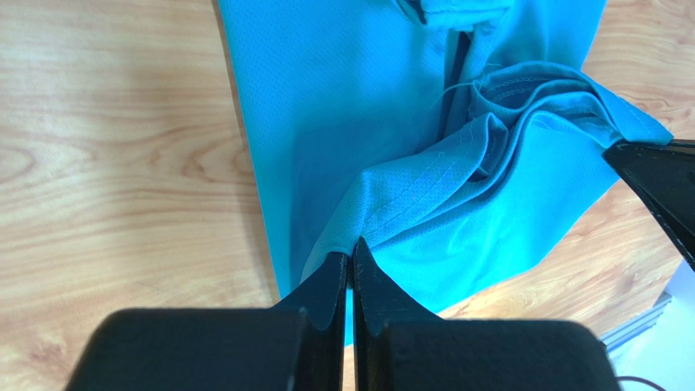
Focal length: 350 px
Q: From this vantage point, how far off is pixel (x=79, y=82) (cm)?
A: It's 12.1 centimetres away.
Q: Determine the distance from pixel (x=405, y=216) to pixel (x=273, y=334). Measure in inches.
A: Roughly 4.9 inches.
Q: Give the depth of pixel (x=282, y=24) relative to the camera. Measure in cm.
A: It's roughly 13.8 centimetres from the lens.
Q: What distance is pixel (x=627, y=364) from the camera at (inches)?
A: Approximately 28.3 inches.
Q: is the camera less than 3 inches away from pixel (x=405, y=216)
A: No.
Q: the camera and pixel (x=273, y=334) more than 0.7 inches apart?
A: Yes.
